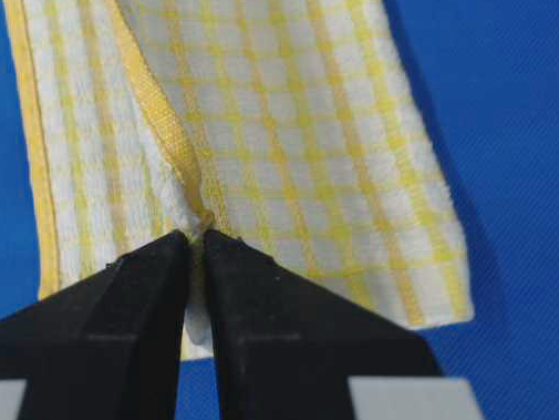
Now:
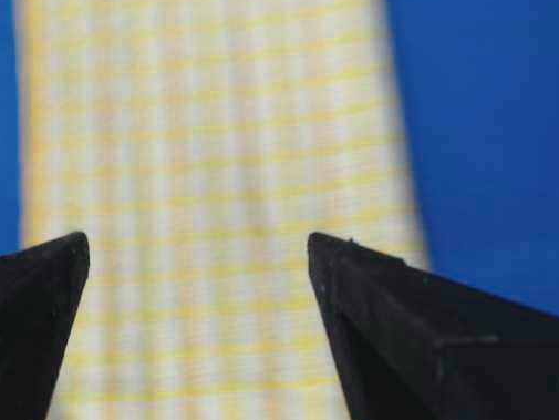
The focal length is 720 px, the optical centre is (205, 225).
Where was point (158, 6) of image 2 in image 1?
out of view
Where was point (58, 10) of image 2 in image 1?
out of view
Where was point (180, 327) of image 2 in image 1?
hidden
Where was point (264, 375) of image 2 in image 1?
hidden
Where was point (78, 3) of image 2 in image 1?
out of view
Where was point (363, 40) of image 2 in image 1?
out of view
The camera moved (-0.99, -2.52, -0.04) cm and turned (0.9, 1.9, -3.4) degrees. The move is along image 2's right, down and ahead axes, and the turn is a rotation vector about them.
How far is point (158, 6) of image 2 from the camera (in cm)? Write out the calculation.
Same point in image 1: out of view, so can't triangulate
Estimated depth: about 28.5 cm
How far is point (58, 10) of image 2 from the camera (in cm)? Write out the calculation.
Same point in image 1: out of view, so can't triangulate
Estimated depth: about 29.0 cm
